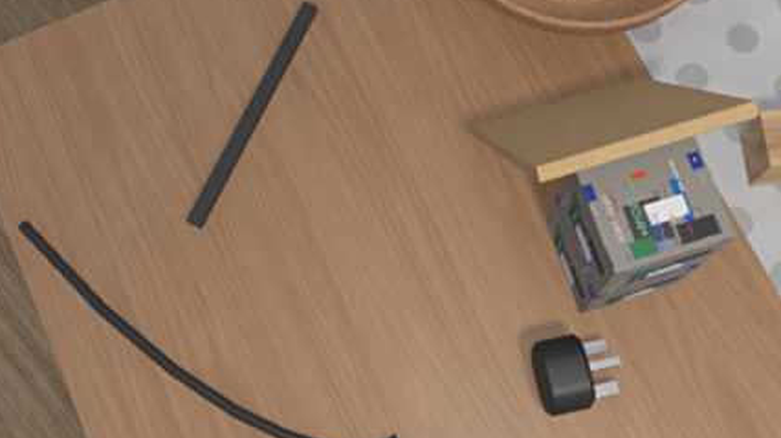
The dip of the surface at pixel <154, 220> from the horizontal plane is 0°.
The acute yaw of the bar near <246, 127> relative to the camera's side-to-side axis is 65°.
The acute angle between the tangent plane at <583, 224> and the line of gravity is 0°.
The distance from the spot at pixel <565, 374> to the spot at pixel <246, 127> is 8.6 inches.
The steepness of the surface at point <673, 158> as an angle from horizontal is 0°.
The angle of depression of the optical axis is 72°.
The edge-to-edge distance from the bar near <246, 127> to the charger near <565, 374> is 7.4 inches.
